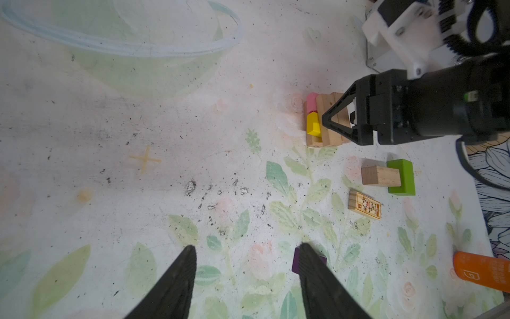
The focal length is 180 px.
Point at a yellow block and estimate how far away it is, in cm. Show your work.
Pixel: (312, 118)
Endpoints: (310, 112), (314, 135)
Size in the image = √((314 − 310)² + (135 − 112)²) = 23 px
Actual size ≈ 3.4 cm
Distance = focal length × actual size / size in the image = 180 × 3.4 / 23 = 26.6 cm
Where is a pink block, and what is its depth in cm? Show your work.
Pixel: (310, 99)
Endpoints: (310, 112), (313, 92)
Size in the image = √((313 − 310)² + (112 − 92)²) = 20 px
Actual size ≈ 3.0 cm
Distance = focal length × actual size / size in the image = 180 × 3.0 / 20 = 27.0 cm
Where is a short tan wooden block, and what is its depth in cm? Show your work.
Pixel: (376, 175)
Endpoints: (361, 174), (400, 178)
Size in the image = √((400 − 361)² + (178 − 174)²) = 39 px
Actual size ≈ 6.7 cm
Distance = focal length × actual size / size in the image = 180 × 6.7 / 39 = 30.9 cm
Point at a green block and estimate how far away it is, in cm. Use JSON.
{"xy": [402, 165], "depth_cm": 33.6}
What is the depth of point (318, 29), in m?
0.37
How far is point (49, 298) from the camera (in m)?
0.16
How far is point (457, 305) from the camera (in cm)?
35.9
